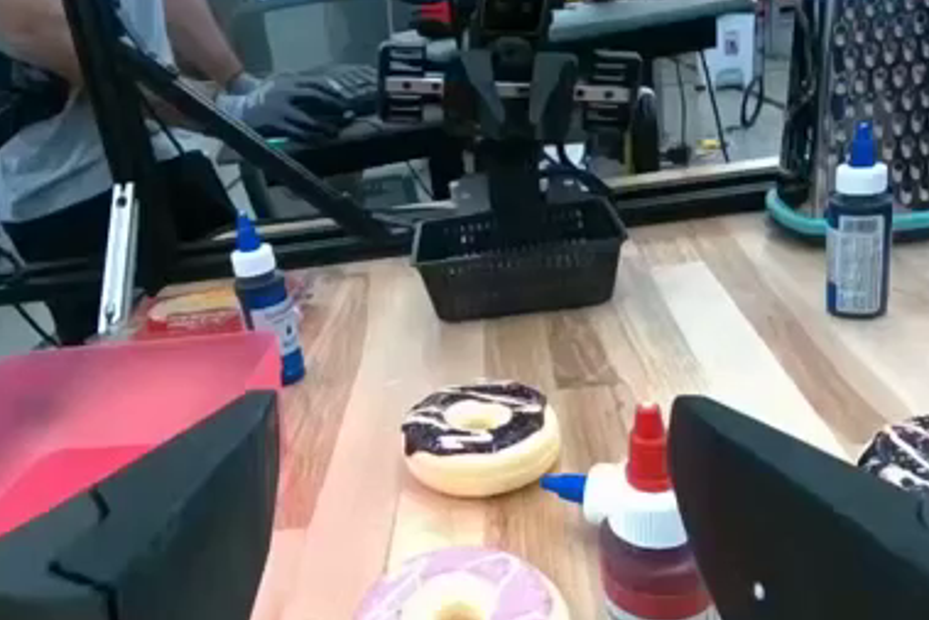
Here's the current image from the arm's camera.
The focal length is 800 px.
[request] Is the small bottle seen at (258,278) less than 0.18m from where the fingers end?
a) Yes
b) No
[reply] b
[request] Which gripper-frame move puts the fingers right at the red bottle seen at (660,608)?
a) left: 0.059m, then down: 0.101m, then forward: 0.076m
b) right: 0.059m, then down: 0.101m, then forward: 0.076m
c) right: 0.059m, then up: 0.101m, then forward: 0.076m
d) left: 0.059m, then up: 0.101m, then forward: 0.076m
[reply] b
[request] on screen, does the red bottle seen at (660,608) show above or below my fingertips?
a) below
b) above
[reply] a
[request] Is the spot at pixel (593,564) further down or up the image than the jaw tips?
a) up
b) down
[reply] b
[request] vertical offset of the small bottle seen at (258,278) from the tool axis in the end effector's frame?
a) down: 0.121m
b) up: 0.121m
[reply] a
